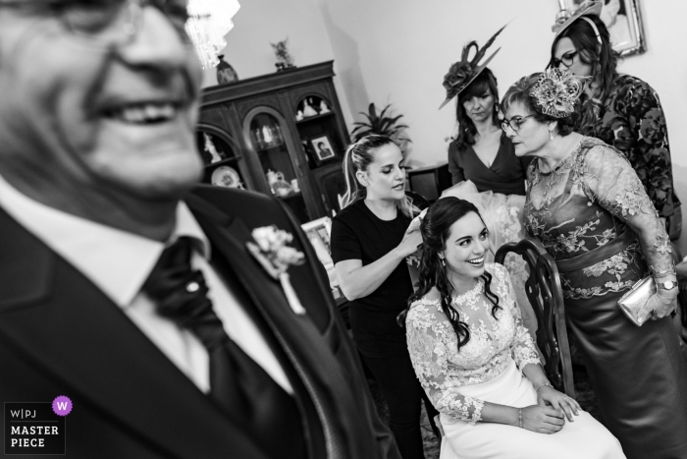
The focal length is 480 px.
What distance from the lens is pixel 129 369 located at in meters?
0.35

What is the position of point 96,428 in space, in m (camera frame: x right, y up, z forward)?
(-0.18, -0.14, 0.34)

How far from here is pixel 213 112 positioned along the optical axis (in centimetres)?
402

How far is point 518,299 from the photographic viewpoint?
2127 millimetres

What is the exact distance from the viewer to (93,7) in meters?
0.32

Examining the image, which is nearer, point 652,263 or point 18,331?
point 18,331

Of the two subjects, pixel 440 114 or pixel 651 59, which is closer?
pixel 651 59

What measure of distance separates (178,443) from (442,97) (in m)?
4.16

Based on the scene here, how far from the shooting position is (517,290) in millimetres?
2119

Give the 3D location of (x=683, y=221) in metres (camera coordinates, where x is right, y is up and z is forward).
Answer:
(2.01, 0.05, 2.82)

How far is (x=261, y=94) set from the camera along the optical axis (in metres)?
4.25

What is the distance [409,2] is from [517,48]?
115cm

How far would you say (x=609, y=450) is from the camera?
1475mm

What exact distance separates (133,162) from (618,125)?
2.25m

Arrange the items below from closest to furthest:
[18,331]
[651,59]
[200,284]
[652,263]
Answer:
[18,331] → [200,284] → [652,263] → [651,59]

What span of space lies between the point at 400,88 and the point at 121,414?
4477 mm

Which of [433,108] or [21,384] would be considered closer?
[21,384]

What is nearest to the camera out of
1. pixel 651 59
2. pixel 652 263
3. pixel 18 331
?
pixel 18 331

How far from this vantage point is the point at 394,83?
456cm

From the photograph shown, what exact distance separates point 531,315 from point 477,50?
141cm

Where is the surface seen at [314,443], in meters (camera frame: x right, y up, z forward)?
(-0.03, -0.20, 0.45)

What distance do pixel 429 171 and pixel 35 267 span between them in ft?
12.6

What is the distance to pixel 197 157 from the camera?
0.35 meters
